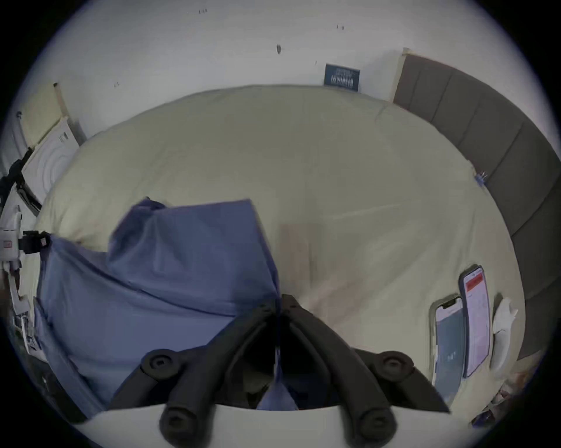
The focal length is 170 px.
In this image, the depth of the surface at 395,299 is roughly 12 cm.
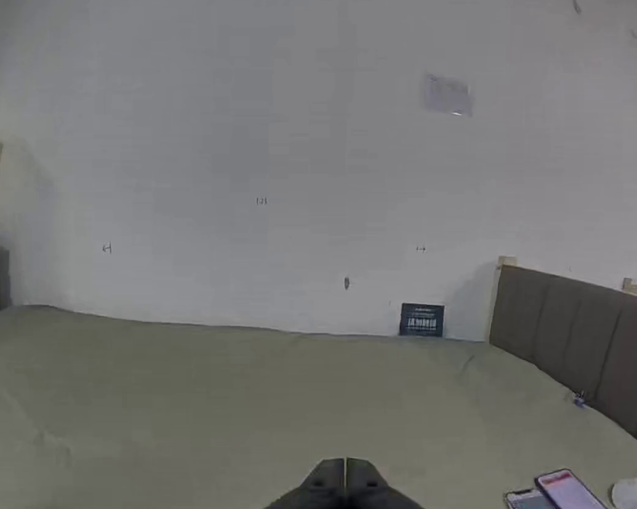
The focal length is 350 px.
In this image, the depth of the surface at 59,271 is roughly 126 cm.
